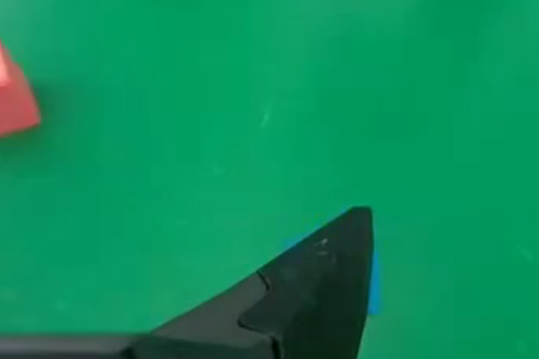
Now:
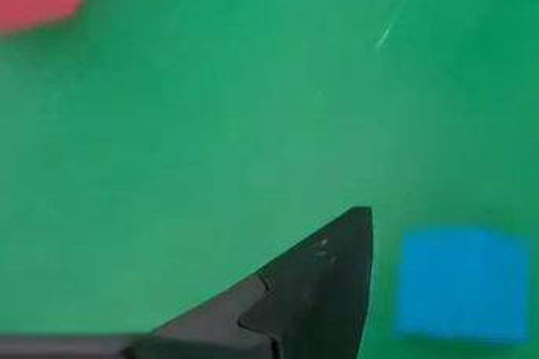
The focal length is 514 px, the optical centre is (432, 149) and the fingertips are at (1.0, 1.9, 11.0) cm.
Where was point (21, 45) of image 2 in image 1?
out of view
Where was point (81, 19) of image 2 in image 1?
[39, 130]
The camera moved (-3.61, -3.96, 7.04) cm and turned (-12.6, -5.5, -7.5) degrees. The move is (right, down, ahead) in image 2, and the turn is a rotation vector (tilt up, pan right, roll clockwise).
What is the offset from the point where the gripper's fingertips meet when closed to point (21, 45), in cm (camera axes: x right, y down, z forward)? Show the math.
Match in image 1: out of view, so can't triangulate
Depth by eye ≈ 15.9 cm
Right of the camera ≈ -12.9 cm
Down from the camera ≈ -3.3 cm
Offset = (right, down, depth) − fingertips = (-12.9, -3.3, 15.9) − (1.0, 1.9, 11.0) = (-13.9, -5.2, 4.9) cm
Between the fingers? no
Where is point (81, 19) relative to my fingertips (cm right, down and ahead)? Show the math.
Match in image 1: (39, 130)
Lens distortion: small
With the camera's turn undone = (39, 130) rotated by (12.6, 5.5, 7.5) degrees = (110, -28)
Parallax in y = -28 − 19 = -47 px
Pixels from centre = -28 − 149 = -177 px
Depth = (focal length × move down − pixels from centre × move ahead) ÷ parallax = (514 × (-3.96) − (-177) × 7.04) ÷ (-47) = (-2035.44 − (-1246.08)) ÷ (-47) = -789.36 ÷ (-47) = 16.8 cm
Right of the camera = (x − centre x) × depth ÷ focal length = (81 − 432) × 16.8 ÷ 514 = -11.5 cm
Down from the camera = (y − centre y) × depth ÷ focal length = (19 − 149) × 16.8 ÷ 514 = -4.2 cm
Offset = (right, down, depth) − fingertips = (-11.5, -4.2, 16.8) − (1.0, 1.9, 11.0) = (-12.5, -6.1, 5.8) cm
Between the fingers? no
